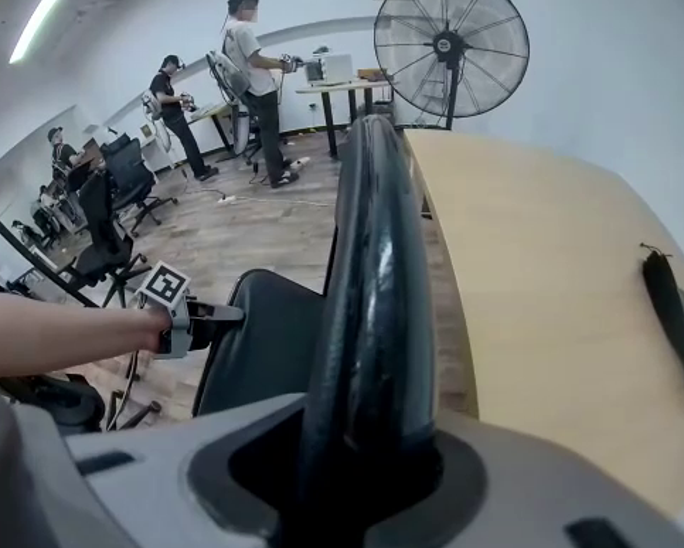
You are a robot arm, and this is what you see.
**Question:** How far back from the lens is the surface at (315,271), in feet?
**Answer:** 4.3 ft

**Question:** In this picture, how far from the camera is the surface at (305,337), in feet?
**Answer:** 1.3 ft

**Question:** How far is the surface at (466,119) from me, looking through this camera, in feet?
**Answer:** 6.6 ft

